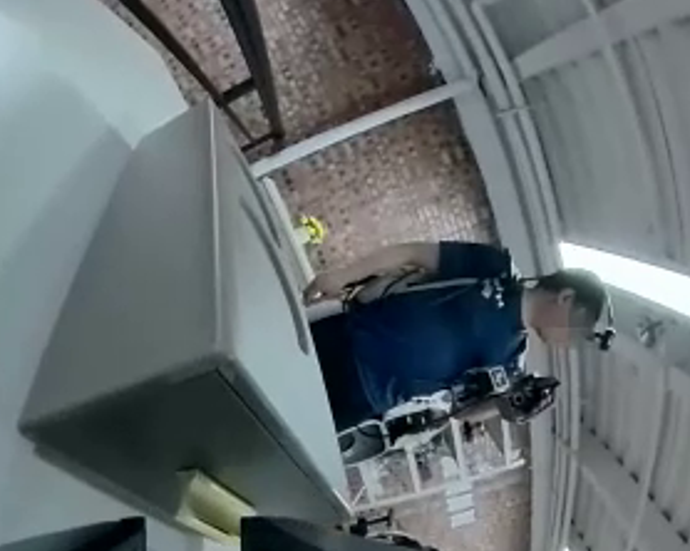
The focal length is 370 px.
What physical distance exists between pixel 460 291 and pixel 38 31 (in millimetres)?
1161

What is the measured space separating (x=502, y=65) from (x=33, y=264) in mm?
3237

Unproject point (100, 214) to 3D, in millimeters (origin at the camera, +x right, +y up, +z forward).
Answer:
(-122, 37, 167)

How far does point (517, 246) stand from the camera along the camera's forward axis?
11.508ft

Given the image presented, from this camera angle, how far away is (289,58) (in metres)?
2.989

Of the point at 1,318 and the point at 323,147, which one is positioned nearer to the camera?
the point at 1,318

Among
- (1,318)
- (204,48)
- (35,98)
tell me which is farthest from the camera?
(204,48)

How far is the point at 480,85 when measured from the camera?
10.526 ft

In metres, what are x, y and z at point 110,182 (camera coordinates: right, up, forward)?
(-0.135, 0.063, 0.197)

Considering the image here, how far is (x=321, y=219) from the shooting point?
127.21 inches

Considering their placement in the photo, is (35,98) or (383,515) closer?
(35,98)

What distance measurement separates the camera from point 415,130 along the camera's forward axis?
3.231m

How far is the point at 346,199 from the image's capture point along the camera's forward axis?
3239 millimetres

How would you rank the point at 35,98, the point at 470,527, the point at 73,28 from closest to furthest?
the point at 35,98
the point at 73,28
the point at 470,527

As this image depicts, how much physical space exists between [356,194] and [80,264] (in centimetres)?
319.2

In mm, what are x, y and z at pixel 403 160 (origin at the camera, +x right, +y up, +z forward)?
(499, 943, 3263)

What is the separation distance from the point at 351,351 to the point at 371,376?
0.095 m

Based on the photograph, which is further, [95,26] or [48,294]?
[95,26]

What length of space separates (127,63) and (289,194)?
2868mm

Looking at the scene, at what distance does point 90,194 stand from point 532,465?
513.4 cm

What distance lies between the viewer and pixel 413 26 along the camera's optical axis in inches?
122.25

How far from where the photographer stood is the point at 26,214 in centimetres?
11.3

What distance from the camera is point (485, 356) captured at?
3.831ft
